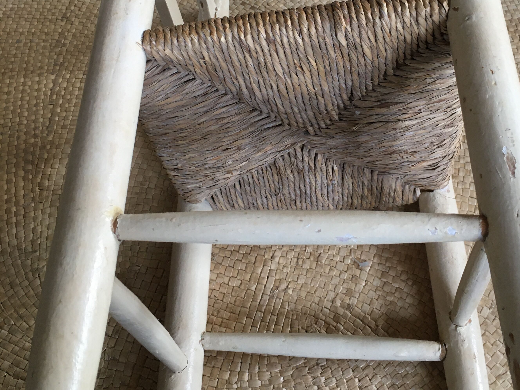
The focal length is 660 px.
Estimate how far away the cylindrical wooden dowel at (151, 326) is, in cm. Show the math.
Endpoints: (111, 294), (185, 368)
Physical span ≈ 7.9 cm
Apparent span = √((185 − 111)² + (368 − 294)²) = 105 px
Distance from the camera = focal length × physical span / apparent span = 660 × 7.9 / 105 = 49.7 cm
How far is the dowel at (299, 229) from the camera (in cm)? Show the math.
Endpoints: (114, 227), (486, 227)
Physical span ≈ 21.9 cm
Apparent span = 486 − 114 = 372 px
Distance from the camera = focal length × physical span / apparent span = 660 × 21.9 / 372 = 38.9 cm
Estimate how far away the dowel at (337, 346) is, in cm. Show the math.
Endpoints: (201, 342), (445, 349)
Physical span ≈ 22.4 cm
Apparent span = √((445 − 201)² + (349 − 342)²) = 244 px
Distance from the camera = focal length × physical span / apparent span = 660 × 22.4 / 244 = 60.6 cm
